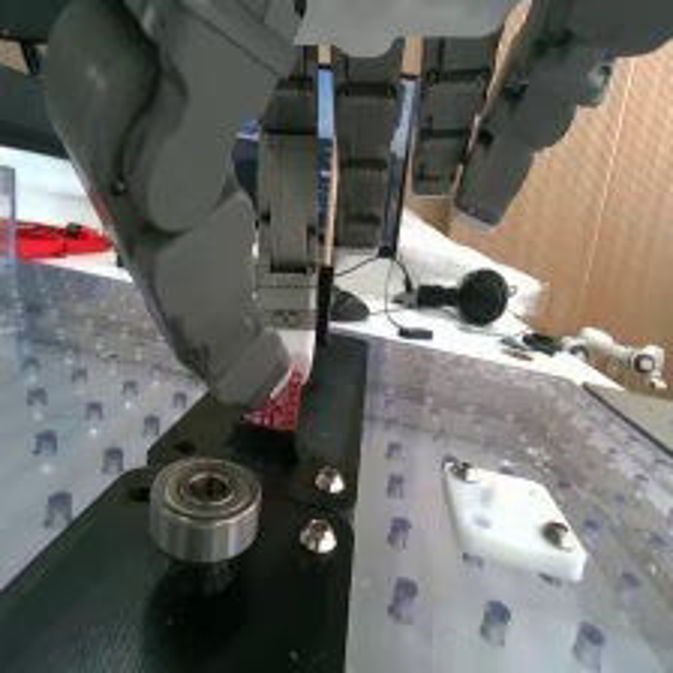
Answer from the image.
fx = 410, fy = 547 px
<question>I want to know how far the round metal bearing at (205, 509) is from the camera.
Options: 12 cm | 25 cm | 8 cm | 17 cm</question>
<answer>8 cm</answer>
<question>Measure the straight-line distance from pixel (280, 539) to the black plate at (112, 578).
Options: 4 cm | 2 cm | 1 cm</question>
<answer>4 cm</answer>
<question>How far off is pixel (611, 319) from whoever took this picture?
Options: 549 cm | 253 cm</question>
<answer>253 cm</answer>
<question>The white bracket at (515, 521): less than 20 cm from camera?
Options: Yes | No</question>
<answer>Yes</answer>
<question>How far back from the lens is the black plate at (112, 578)?
Options: 9 cm | 5 cm</question>
<answer>9 cm</answer>
<question>If I'm looking through this camera, how far away is pixel (608, 506)?
Options: 17 cm | 10 cm | 6 cm | 29 cm</question>
<answer>17 cm</answer>
